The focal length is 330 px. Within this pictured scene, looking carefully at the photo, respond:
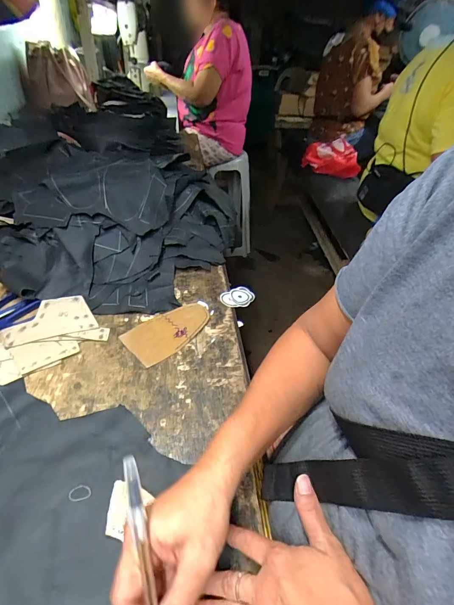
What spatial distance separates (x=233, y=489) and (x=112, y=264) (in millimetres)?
445

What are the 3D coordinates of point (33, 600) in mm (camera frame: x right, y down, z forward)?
(-158, 244, 269)

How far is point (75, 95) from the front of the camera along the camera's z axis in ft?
4.212

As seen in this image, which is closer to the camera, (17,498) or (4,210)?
(17,498)

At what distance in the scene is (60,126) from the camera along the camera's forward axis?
2.734ft

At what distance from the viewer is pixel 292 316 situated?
175.3cm

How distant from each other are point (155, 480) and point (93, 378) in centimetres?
16.6

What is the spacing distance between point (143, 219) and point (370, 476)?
554mm

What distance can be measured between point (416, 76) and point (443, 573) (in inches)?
53.10

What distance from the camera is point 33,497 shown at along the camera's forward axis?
325mm

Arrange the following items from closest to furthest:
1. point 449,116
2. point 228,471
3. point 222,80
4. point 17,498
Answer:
point 228,471
point 17,498
point 449,116
point 222,80

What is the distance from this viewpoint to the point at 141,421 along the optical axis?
0.399 m

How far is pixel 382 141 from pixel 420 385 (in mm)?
1285

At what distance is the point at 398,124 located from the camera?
44.52 inches

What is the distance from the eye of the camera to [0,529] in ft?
0.994

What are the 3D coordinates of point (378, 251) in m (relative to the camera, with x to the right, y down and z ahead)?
(0.123, -0.041, 0.266)

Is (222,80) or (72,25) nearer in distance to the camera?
(222,80)

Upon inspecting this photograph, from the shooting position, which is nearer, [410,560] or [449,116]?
[410,560]

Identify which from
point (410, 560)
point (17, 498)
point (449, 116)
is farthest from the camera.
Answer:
point (449, 116)

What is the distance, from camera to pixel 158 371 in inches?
17.99

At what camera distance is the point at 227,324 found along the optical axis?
1.761 feet

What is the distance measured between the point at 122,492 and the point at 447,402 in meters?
0.302

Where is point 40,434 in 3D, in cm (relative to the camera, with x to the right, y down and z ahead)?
(-21.1, 15.0, 37.2)
